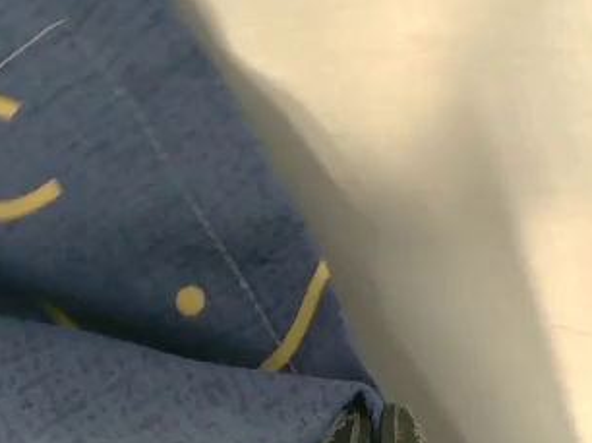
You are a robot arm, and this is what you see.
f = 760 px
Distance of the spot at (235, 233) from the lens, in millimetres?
160 millimetres.
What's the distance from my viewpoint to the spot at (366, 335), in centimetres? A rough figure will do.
18 centimetres.
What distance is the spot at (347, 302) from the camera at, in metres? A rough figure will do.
0.18 metres.
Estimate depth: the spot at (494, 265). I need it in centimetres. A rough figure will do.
16 centimetres.
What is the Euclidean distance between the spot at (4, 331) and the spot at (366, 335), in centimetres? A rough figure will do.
8 centimetres.
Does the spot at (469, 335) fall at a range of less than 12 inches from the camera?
Yes.
